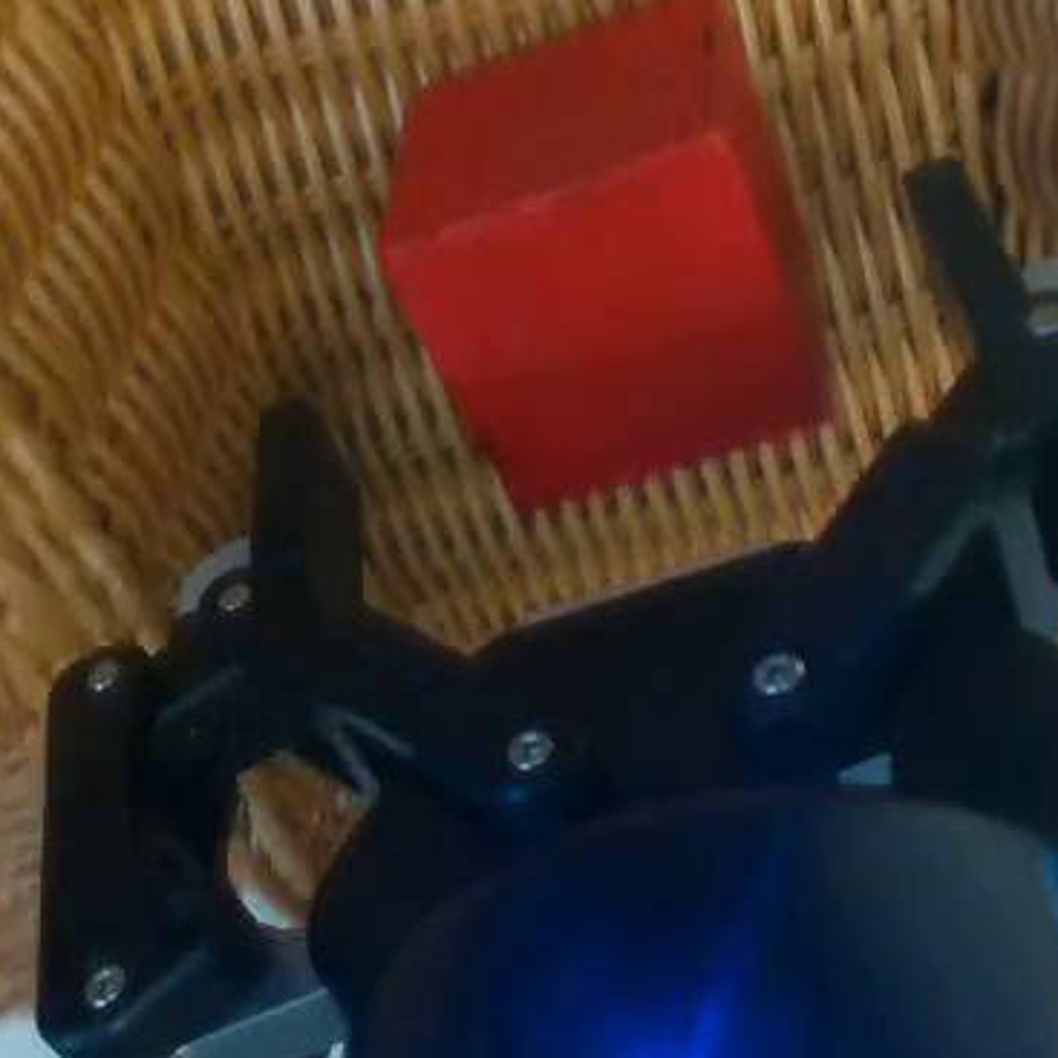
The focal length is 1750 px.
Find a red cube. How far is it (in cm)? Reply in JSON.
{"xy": [601, 272], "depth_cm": 23.2}
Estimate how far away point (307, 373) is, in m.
0.320
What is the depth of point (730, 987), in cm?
11.0
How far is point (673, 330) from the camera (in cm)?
23.8
